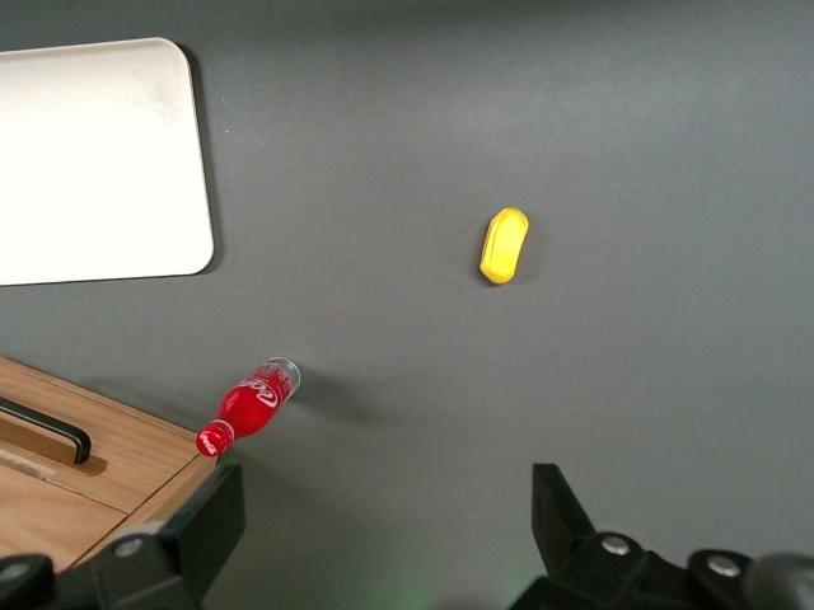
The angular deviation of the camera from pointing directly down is 12 deg.
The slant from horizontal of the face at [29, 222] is 1 deg.
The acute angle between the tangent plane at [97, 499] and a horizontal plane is 88 deg.
